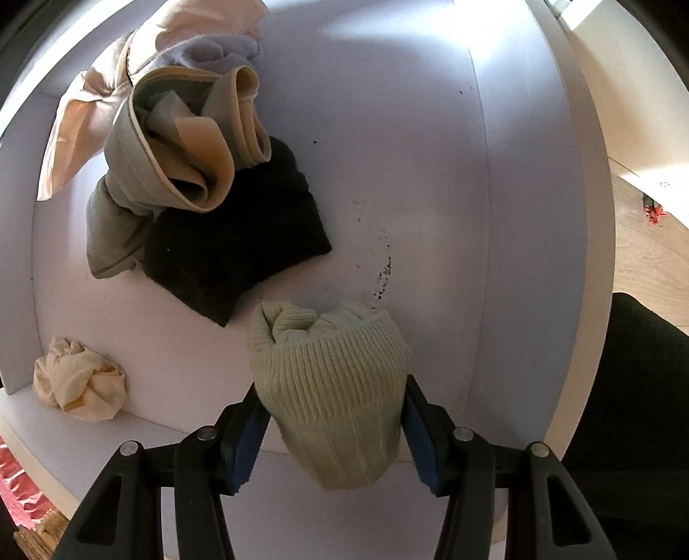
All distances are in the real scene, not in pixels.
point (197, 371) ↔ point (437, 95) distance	0.22 meters.
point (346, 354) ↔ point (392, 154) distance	0.10 meters.
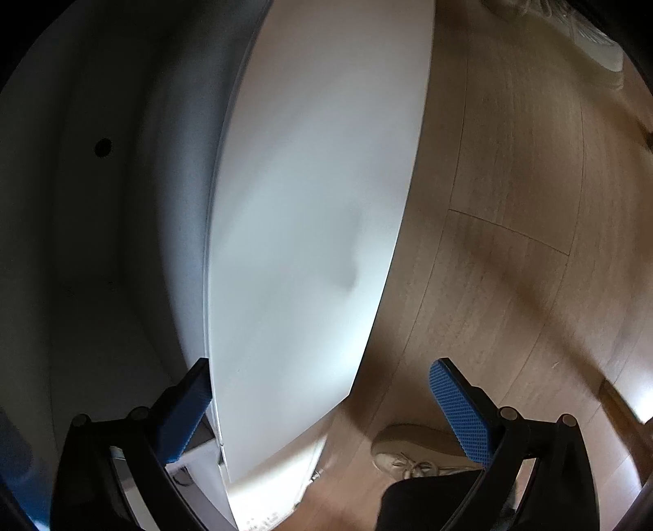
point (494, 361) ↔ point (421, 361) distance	0.11 meters.
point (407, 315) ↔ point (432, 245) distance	0.10 meters.
